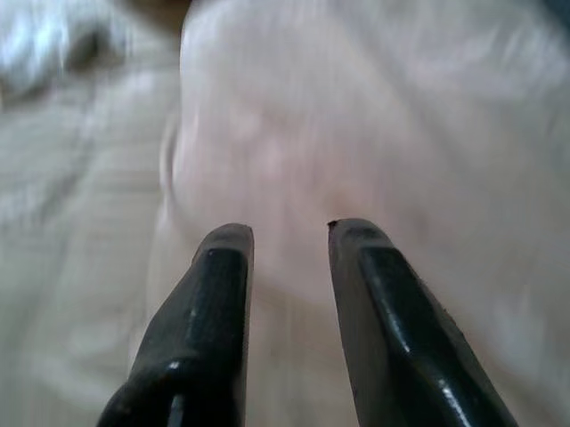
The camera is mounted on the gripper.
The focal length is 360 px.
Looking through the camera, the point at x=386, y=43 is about 11.5 in away.
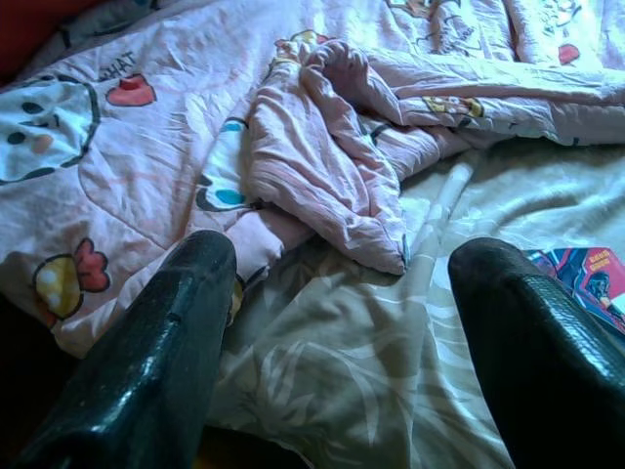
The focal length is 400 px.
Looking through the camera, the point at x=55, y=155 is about 18.6 in away.
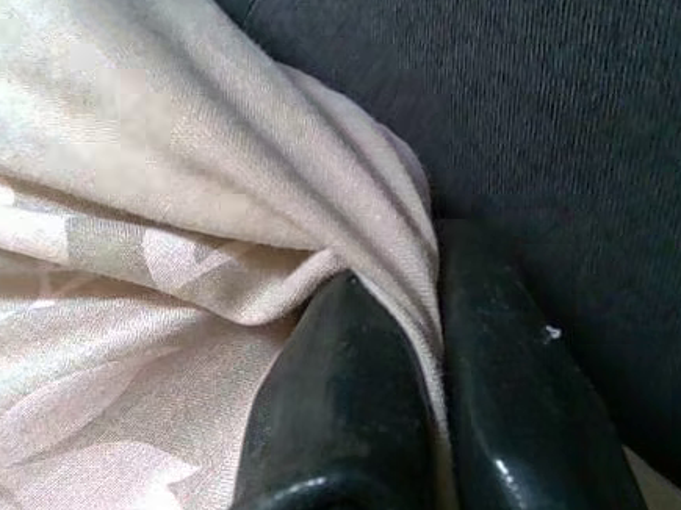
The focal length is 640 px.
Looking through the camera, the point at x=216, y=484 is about 3.3 in away.
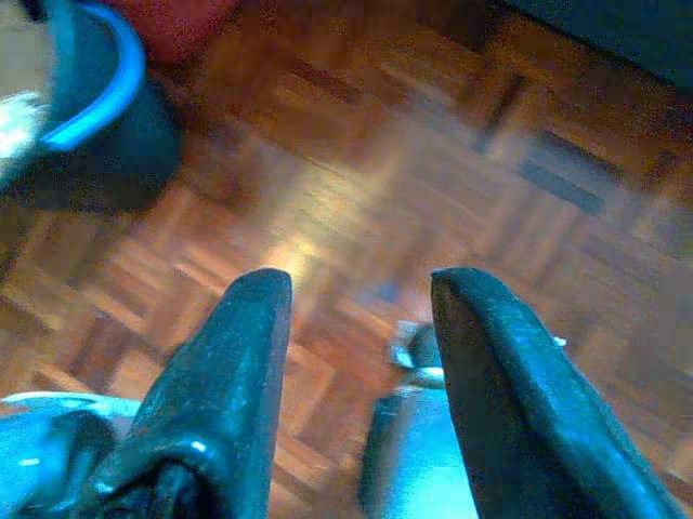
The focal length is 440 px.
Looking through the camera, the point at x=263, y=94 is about 25.7 in away.
